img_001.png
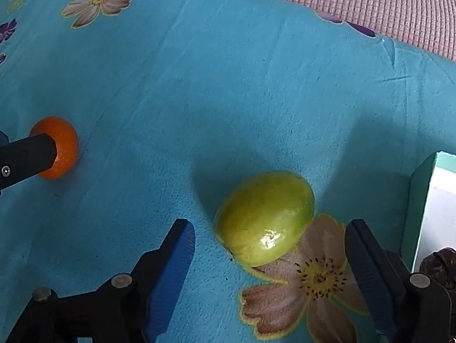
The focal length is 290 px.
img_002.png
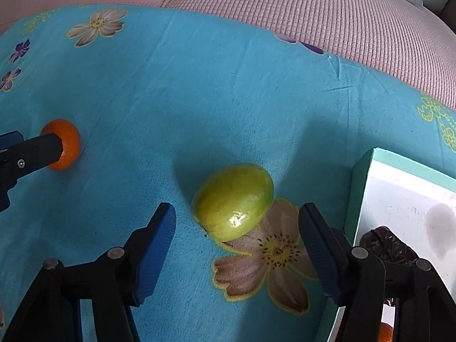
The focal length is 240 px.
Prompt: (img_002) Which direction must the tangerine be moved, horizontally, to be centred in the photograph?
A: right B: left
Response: A: right

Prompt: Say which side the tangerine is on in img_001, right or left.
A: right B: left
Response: B: left

